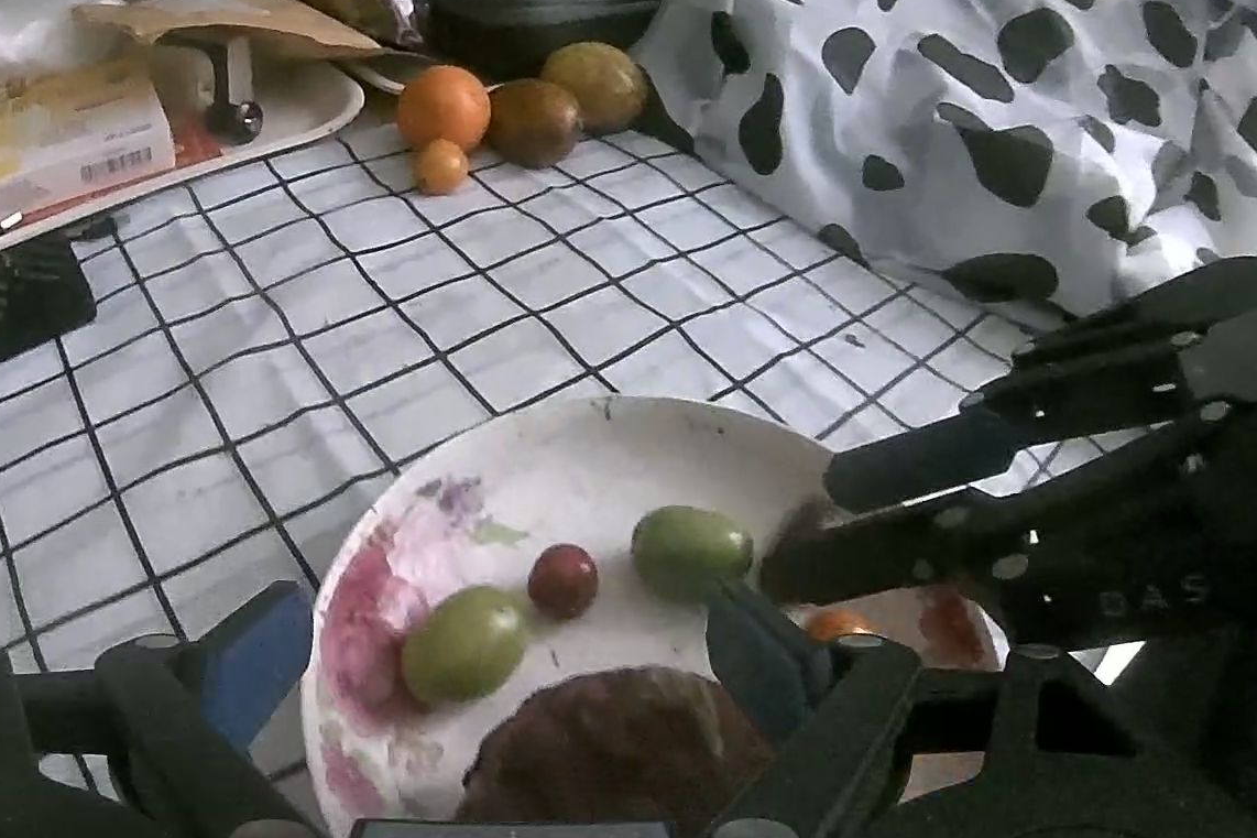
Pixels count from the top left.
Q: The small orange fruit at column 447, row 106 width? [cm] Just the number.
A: 5.0
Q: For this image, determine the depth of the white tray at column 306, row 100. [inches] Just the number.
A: 18.6
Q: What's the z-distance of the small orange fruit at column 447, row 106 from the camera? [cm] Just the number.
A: 41.5
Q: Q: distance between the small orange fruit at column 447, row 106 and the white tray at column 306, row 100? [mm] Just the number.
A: 115
